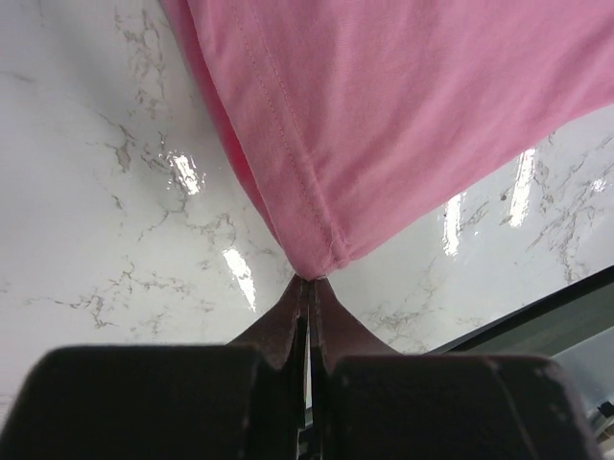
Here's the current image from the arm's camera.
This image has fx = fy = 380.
depth at the pink shirt at (384, 115) (centimeters): 17.3
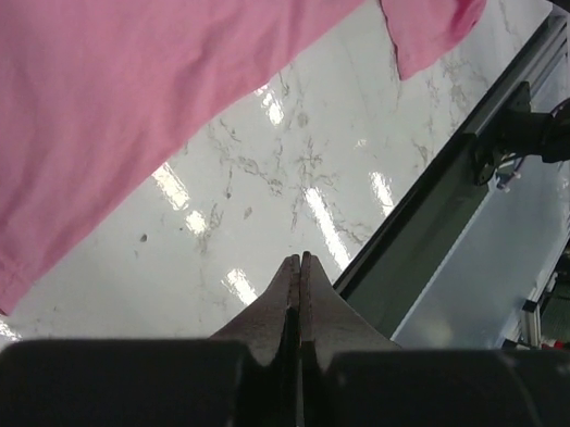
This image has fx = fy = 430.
depth at the surface at (119, 23) (centimeters): 24.9
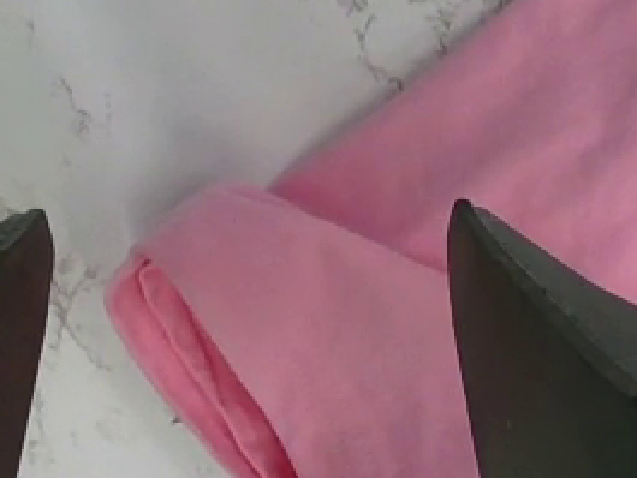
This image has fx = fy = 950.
depth at the surface at (393, 467) (centimeters): 25.6
